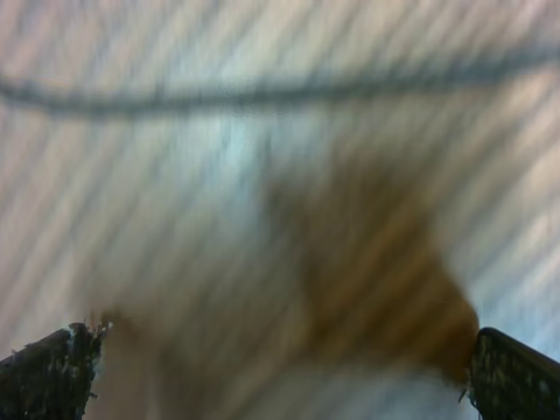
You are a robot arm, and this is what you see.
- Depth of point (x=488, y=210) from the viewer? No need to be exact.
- Roughly 9 centimeters from the viewpoint.
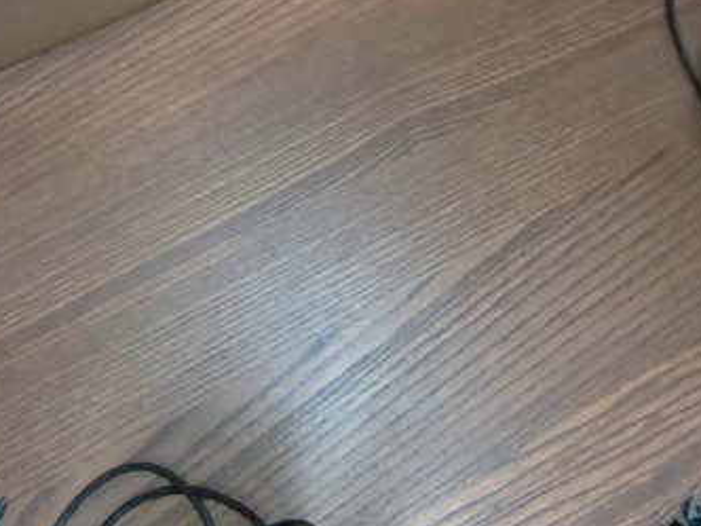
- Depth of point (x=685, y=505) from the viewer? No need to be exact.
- Roughly 41 centimeters from the viewpoint.
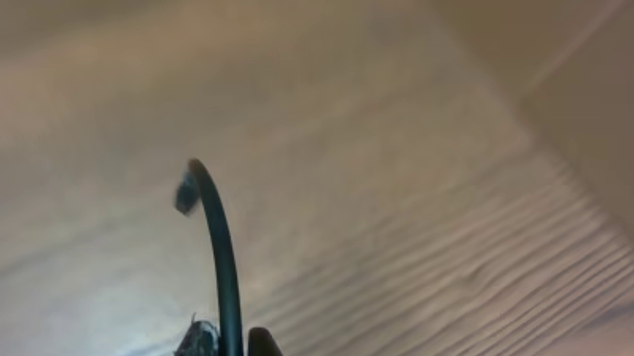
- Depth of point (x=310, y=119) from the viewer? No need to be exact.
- Roughly 39 centimeters from the viewpoint.
